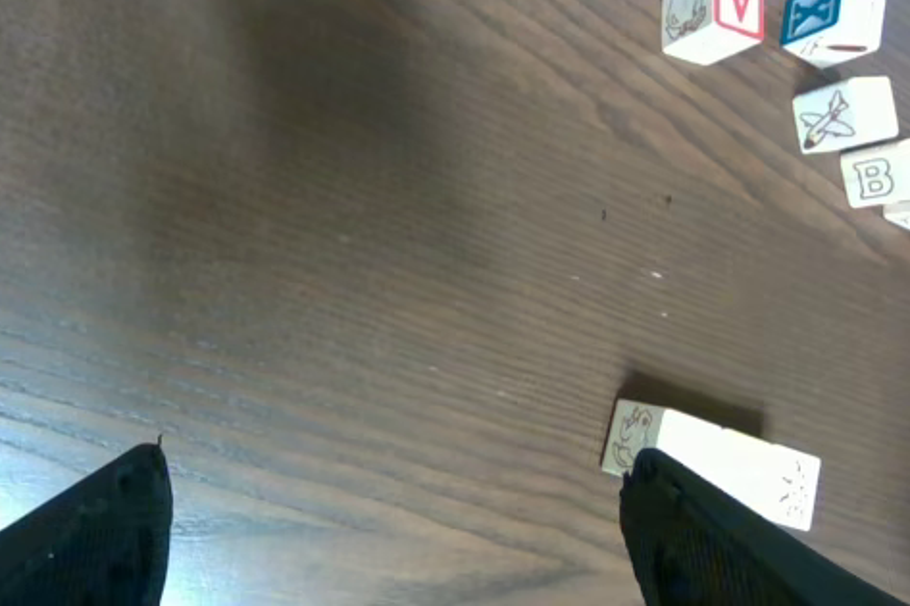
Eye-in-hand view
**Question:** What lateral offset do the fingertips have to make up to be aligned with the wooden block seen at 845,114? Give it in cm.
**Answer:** right: 21.5

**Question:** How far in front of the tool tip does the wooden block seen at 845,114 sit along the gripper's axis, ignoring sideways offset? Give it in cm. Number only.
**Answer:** 22.7

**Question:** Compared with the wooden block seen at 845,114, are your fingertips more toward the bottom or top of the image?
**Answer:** bottom

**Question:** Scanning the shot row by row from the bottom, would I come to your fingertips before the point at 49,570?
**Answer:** no

